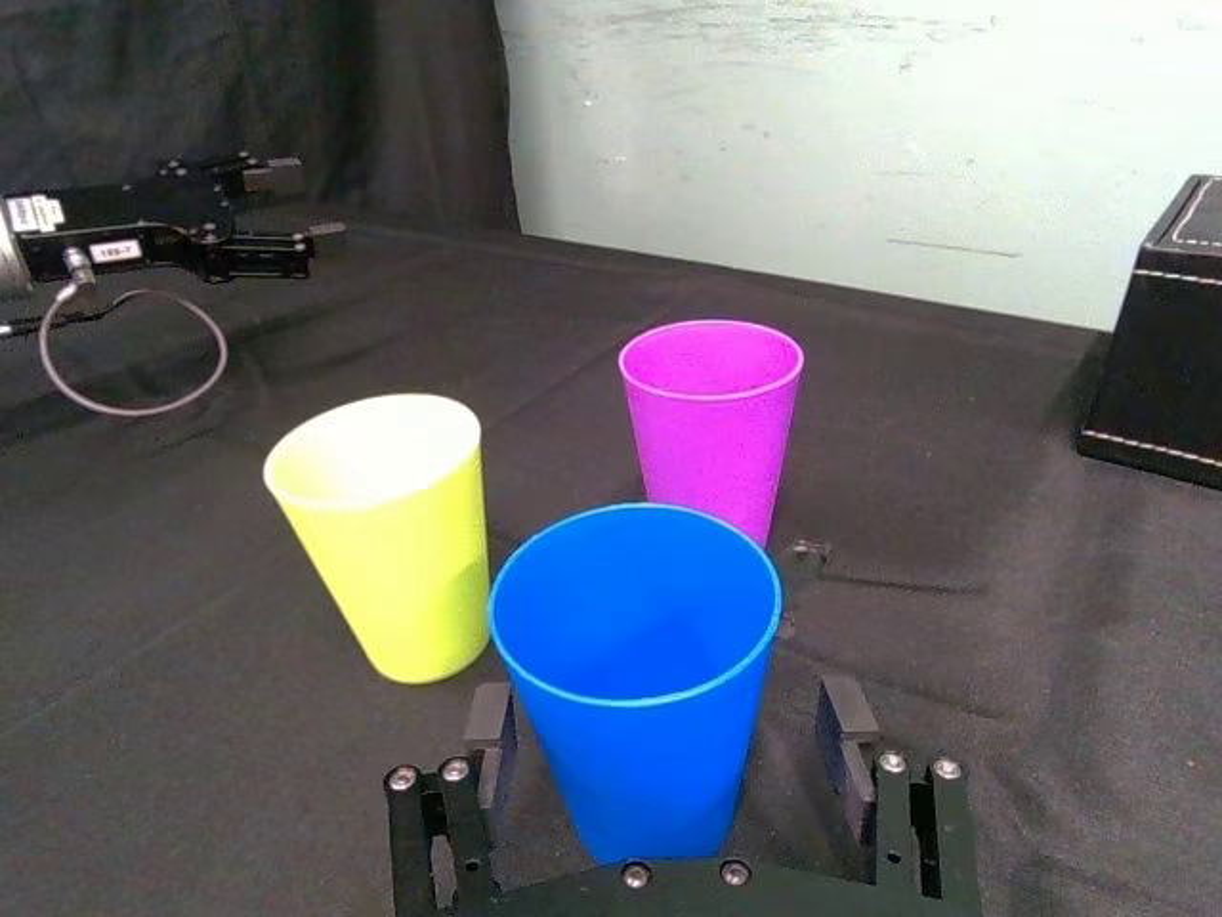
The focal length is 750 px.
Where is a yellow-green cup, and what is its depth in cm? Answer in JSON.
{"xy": [384, 532], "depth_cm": 20.5}
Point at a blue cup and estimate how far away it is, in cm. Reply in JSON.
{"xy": [636, 650], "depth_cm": 21.5}
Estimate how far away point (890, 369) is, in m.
0.418
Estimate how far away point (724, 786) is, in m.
0.173
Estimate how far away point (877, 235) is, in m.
0.756
